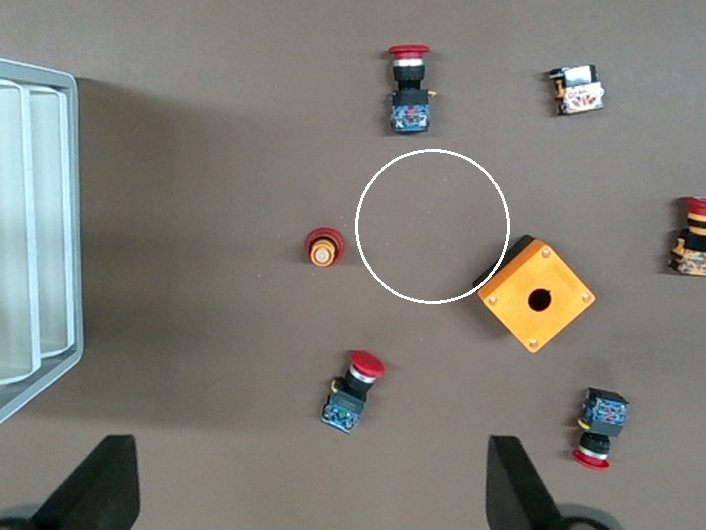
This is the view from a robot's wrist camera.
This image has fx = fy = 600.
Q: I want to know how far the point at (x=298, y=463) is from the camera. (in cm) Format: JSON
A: {"result_cm": 64.8}
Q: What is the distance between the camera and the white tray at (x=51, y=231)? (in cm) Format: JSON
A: {"result_cm": 55.4}
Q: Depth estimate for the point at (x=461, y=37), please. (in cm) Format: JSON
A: {"result_cm": 55.2}
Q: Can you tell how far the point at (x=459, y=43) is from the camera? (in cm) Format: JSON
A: {"result_cm": 55.3}
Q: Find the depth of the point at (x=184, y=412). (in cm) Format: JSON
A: {"result_cm": 63.7}
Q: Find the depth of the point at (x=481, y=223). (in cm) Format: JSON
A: {"result_cm": 59.0}
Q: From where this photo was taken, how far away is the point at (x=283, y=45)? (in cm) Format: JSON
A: {"result_cm": 55.6}
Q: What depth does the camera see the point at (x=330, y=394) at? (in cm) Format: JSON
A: {"result_cm": 60.8}
